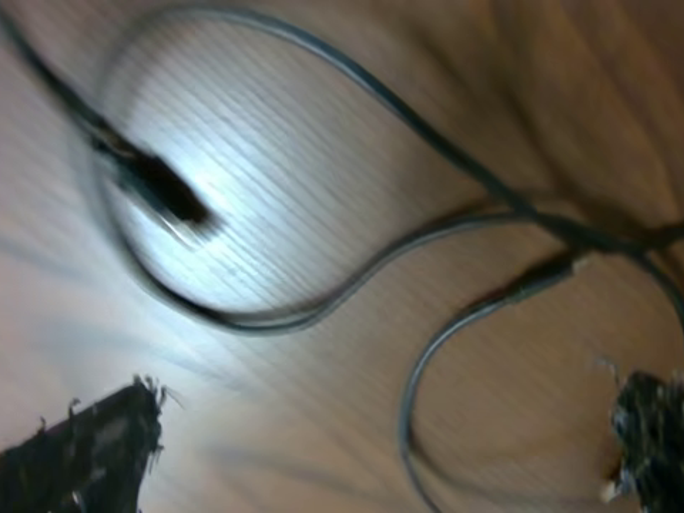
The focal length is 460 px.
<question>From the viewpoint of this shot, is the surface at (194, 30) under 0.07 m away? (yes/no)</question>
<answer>no</answer>
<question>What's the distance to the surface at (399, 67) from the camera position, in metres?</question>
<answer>0.148 m</answer>
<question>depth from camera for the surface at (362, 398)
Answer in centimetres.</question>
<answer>20.4 cm</answer>
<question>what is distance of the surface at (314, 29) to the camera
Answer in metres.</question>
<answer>0.147 m</answer>
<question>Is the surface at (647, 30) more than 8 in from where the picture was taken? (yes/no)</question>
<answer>no</answer>
